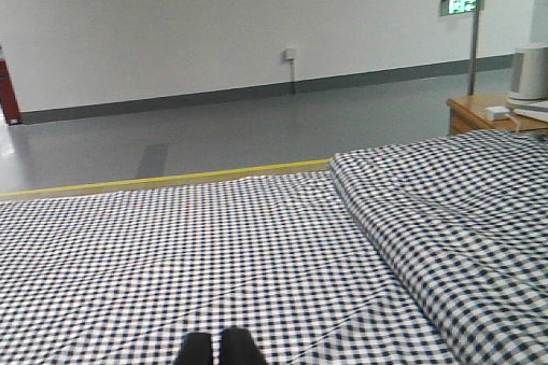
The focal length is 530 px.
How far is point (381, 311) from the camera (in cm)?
87.0
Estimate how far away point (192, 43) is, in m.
4.68
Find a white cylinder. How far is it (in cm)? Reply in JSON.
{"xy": [531, 83], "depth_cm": 179.7}
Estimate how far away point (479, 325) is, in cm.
71.4
